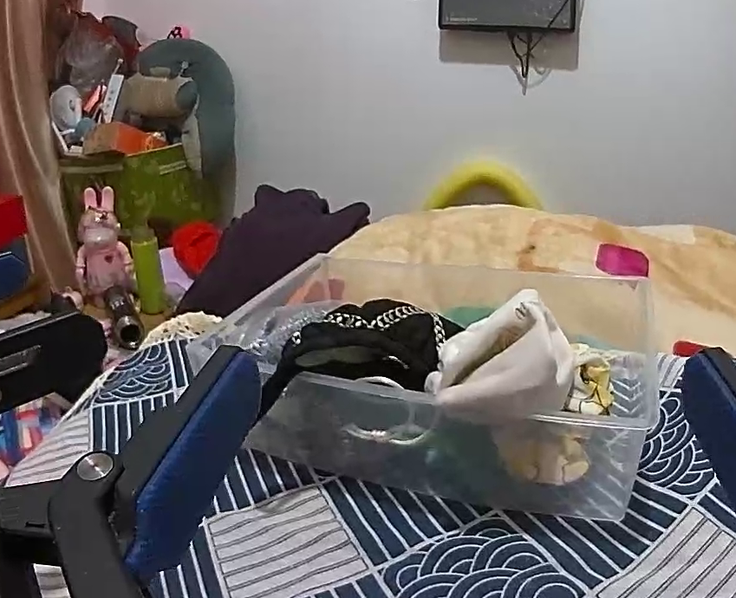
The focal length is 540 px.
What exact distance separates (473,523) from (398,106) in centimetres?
152.4

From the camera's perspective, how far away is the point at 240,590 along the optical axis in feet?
0.784

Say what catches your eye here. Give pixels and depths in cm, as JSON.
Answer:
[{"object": "bin", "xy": [570, 477], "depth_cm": 23.6}]

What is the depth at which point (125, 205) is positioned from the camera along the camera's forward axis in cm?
156.3

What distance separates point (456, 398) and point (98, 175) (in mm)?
1653

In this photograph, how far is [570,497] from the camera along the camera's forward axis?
24.2 cm

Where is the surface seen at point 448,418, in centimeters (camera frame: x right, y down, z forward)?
(3.6, 5.7, 24.9)

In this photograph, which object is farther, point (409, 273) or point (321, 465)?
point (409, 273)

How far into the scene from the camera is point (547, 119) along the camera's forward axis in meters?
1.446

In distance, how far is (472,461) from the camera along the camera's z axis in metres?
0.257

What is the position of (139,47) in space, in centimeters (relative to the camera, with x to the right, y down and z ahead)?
(-93.5, -91.7, 179.1)

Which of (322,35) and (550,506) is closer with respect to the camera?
(550,506)

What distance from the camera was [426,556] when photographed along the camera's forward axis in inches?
9.70

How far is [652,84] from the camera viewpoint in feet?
4.209

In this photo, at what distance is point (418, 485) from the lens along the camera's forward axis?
283 mm

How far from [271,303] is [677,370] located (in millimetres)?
285

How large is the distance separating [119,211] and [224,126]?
0.467 meters
